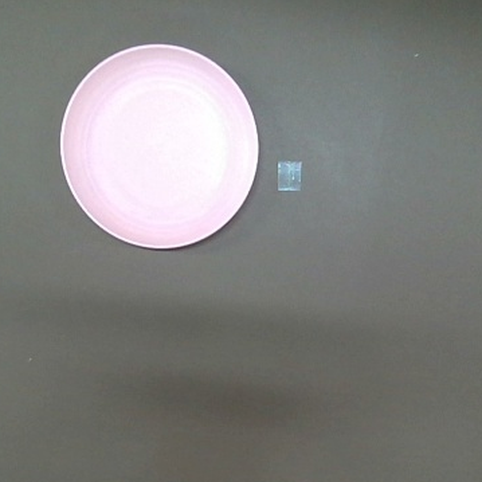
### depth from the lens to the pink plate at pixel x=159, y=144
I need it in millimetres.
That's 537mm.

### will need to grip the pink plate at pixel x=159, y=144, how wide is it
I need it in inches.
It's about 7.7in across.

